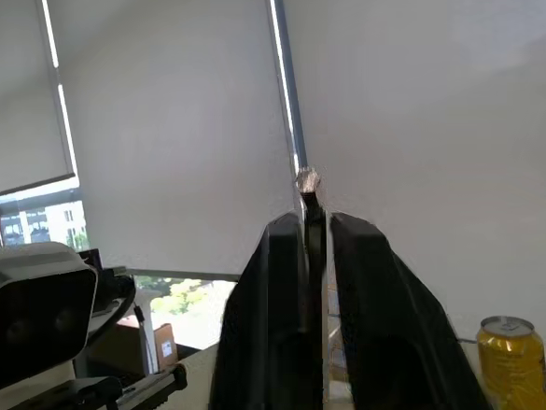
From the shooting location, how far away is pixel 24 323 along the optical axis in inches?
5.01

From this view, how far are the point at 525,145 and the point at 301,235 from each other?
0.62 meters

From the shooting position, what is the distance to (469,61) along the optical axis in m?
0.59

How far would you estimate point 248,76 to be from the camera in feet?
2.83

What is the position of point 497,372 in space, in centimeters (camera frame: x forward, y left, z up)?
(41.0, -25.0, -18.6)

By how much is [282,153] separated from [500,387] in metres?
0.59

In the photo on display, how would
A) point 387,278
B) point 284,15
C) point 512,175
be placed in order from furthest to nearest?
1. point 284,15
2. point 512,175
3. point 387,278

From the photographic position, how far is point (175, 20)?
941mm

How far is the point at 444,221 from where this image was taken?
2.125ft

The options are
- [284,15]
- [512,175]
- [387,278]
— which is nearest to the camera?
[387,278]

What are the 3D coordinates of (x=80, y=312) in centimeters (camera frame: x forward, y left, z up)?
(14.8, 7.9, -4.4)

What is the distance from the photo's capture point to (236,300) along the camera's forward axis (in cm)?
7.0

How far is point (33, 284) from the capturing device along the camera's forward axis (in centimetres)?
12.7

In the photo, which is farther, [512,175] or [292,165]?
[292,165]

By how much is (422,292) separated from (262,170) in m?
0.82

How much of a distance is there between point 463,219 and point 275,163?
1.337 feet

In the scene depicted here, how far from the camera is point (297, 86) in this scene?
2.637 feet

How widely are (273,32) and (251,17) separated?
0.07 metres

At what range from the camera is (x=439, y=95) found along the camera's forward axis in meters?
0.63

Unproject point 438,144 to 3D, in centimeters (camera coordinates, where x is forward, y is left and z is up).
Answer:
(63.7, -28.3, 10.4)

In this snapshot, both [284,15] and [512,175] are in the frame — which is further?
[284,15]

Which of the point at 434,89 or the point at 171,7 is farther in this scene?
the point at 171,7

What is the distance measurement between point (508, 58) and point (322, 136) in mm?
346
